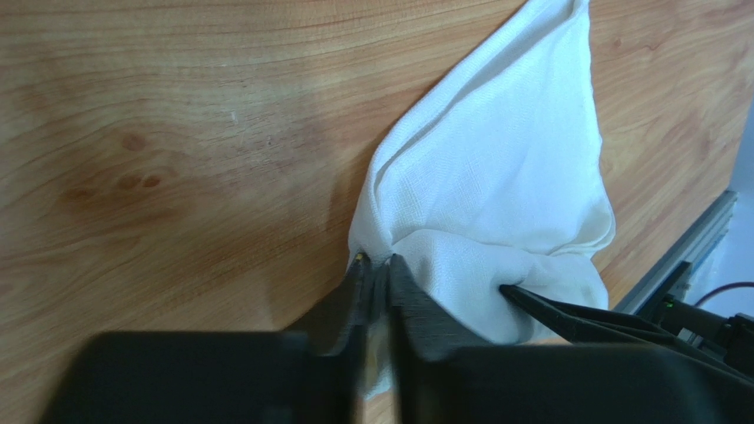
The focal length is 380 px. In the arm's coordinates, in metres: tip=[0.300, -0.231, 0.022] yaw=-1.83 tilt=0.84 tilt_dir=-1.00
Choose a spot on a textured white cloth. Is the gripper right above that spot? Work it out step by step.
Textured white cloth: at (485, 204)
Where the gripper would land: (360, 253)
Error right in the image ≈ 0.075 m
Error up in the image ≈ 0.011 m
Image right, in the arm's axes = (cos(yaw), sin(yaw)) = (cos(-1.83), sin(-1.83)) = (-0.256, -0.967)
Image up, in the arm's axes = (-sin(yaw), cos(yaw)) = (0.967, -0.256)
Move = error right · image right + error up · image up = 0.075 · (-0.256, -0.967) + 0.011 · (0.967, -0.256) = (-0.009, -0.075) m
Goal = tip + move = (0.300, -0.231) + (-0.009, -0.075) = (0.291, -0.306) m
Distance to move = √((-0.009)² + (-0.075)²) = 0.076 m
Lined up (within 0.02 m)? 0.076 ≥ 0.02, so no
